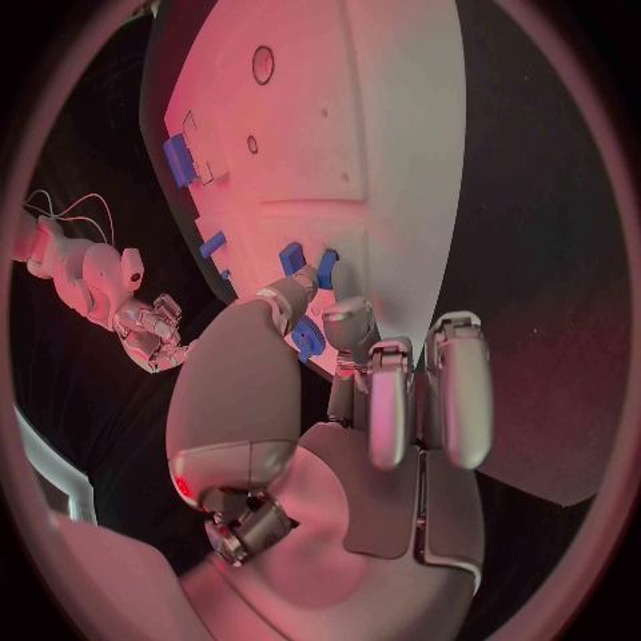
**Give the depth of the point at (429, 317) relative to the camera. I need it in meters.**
0.113

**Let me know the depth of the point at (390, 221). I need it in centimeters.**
9.4

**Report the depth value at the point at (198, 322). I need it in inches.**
36.1

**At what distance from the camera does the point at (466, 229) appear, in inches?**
2.8

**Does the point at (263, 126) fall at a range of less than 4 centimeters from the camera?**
no

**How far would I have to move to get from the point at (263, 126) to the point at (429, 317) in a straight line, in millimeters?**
161

